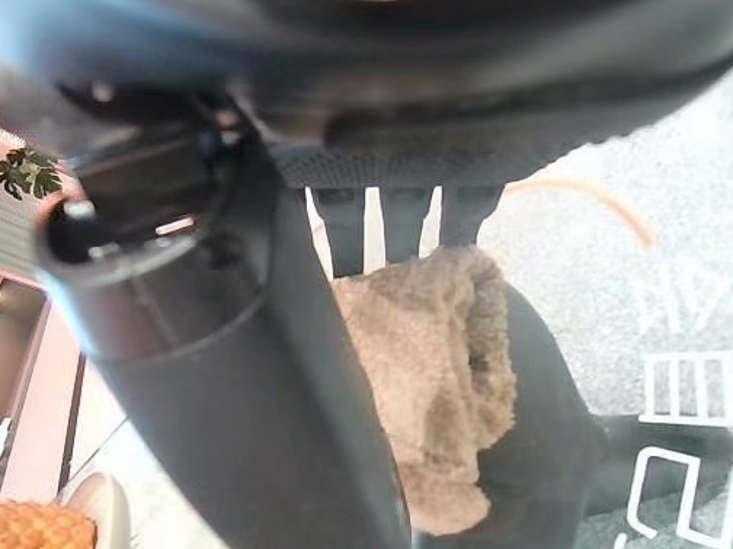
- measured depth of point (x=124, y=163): 2.1 inches
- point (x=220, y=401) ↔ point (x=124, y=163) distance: 1.3 inches
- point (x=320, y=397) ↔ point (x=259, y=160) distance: 1.4 inches
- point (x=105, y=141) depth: 2.1 inches
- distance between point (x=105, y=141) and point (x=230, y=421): 1.6 inches
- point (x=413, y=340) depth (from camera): 4.2 inches
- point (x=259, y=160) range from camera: 2.4 inches
